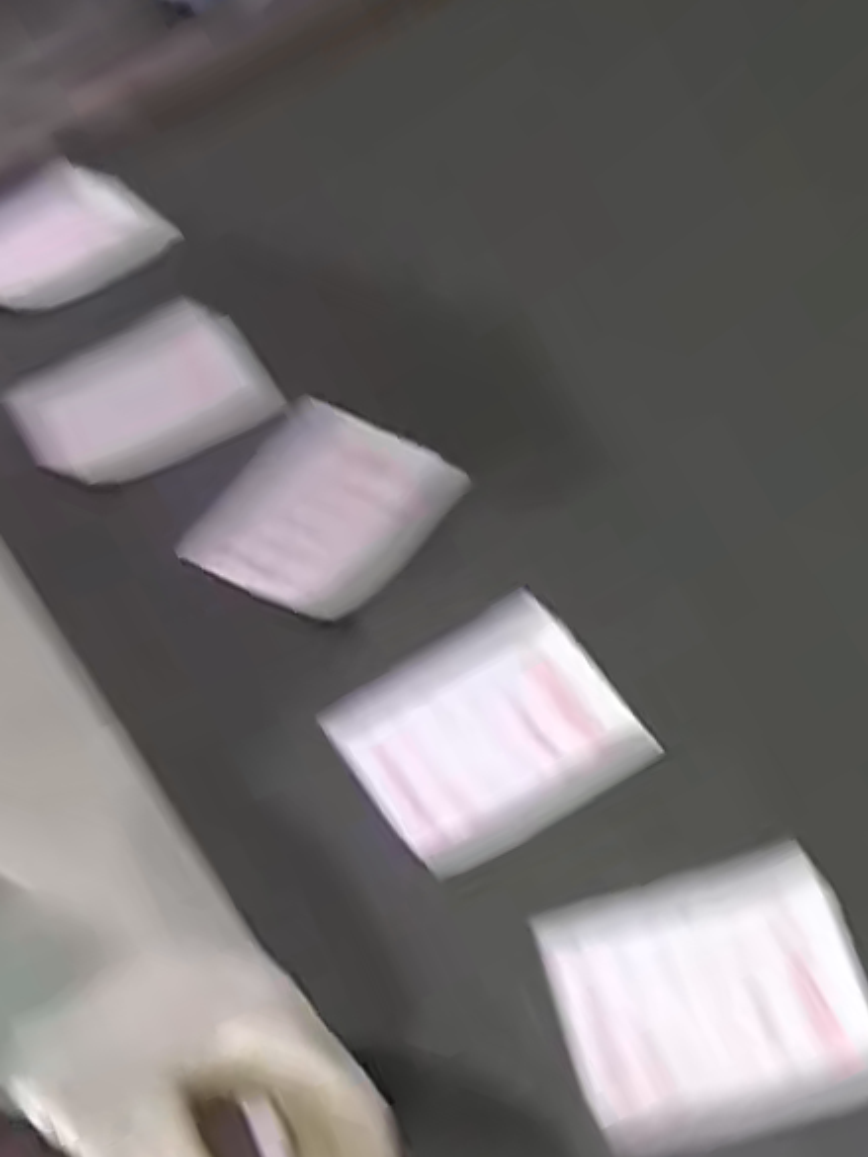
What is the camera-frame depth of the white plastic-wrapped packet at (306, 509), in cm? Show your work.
Opposite edges: (396, 434), (254, 597)
True size parallel to the image plane ≈ 10.1 cm
Size in pixels = √((396 − 254)² + (597 − 434)²) = 216 px
Focal length ≈ 1160 px
Depth = focal length × true size / size in pixels = 1160 × 10.1 / 216 = 54.2 cm
